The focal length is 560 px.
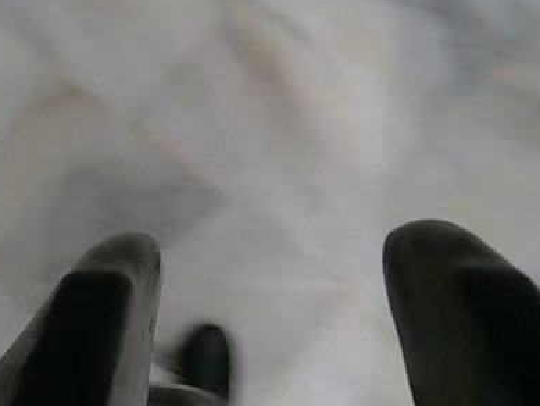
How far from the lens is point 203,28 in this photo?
656 mm

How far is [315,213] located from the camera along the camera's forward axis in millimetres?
646

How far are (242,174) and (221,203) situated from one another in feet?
0.13

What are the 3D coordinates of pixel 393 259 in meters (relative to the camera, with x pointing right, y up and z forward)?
(0.021, -0.010, 0.100)

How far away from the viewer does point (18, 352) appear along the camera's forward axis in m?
0.06

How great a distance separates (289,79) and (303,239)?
0.597 feet

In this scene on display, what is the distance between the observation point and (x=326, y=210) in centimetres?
64.7

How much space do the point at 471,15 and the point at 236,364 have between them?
488 mm

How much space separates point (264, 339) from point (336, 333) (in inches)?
3.23

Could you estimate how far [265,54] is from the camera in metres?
0.66

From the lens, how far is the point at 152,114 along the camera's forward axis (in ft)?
2.11

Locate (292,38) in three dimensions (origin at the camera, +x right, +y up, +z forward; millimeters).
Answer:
(24, 187, 660)

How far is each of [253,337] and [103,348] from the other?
0.59 meters

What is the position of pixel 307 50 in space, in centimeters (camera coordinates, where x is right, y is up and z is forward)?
(4.1, 17.2, 66.0)

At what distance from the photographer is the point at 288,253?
2.099 ft

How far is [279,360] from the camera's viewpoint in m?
0.63

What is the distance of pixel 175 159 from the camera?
2.097 feet

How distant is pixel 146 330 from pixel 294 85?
602 millimetres
